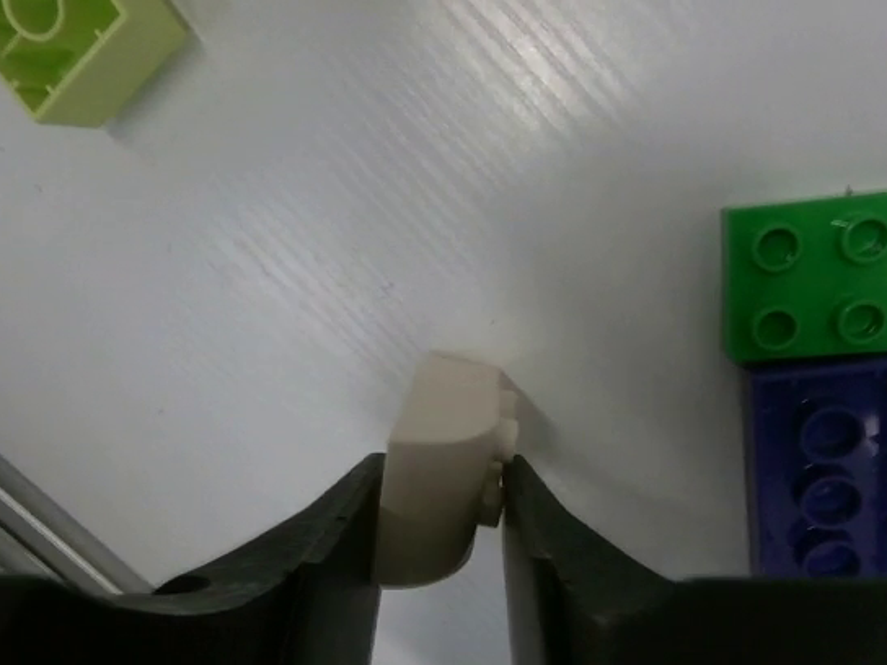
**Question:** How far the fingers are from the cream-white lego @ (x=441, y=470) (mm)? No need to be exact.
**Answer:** around 33 millimeters

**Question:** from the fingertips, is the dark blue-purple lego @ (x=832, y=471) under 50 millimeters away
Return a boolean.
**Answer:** false

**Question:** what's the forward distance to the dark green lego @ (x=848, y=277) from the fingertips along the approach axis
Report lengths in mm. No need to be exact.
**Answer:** around 15 millimeters

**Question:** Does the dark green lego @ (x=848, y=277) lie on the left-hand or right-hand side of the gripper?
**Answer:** right

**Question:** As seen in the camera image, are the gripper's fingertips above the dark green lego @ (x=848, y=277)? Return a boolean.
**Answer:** false

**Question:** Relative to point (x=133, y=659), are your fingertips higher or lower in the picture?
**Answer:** higher

